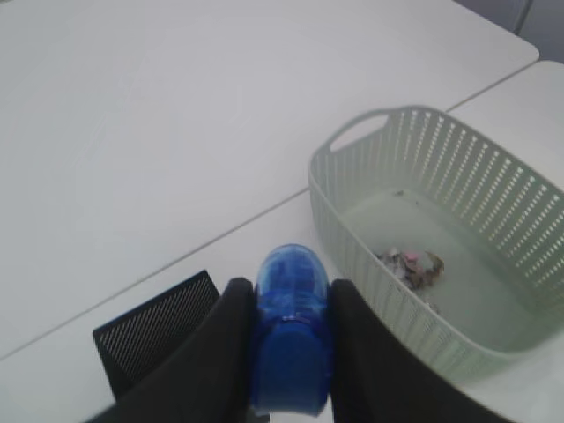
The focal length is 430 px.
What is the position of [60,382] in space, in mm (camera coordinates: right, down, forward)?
(-168, 141, 332)

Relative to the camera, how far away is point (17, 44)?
2.051 feet

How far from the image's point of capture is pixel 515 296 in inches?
14.55

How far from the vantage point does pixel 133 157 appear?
0.483 m

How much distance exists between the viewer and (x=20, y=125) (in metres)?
0.518

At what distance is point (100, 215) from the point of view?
43.3cm

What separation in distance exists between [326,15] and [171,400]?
0.689 meters

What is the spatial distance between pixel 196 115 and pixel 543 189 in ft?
1.219

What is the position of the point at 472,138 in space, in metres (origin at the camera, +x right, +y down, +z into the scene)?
(0.164, -0.050, 0.376)

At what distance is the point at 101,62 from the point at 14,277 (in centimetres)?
32.9

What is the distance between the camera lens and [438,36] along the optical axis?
2.075 feet

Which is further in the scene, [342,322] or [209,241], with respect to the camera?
[209,241]

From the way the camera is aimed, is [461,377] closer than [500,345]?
Yes

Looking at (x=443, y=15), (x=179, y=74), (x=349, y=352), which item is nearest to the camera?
(x=349, y=352)

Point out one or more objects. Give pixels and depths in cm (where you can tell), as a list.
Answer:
- black mesh pen holder (154, 330)
- blue pencil sharpener (290, 345): 9.3 cm

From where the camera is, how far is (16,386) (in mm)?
330

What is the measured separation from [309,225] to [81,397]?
0.773 ft

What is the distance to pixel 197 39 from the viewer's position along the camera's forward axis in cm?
63.3
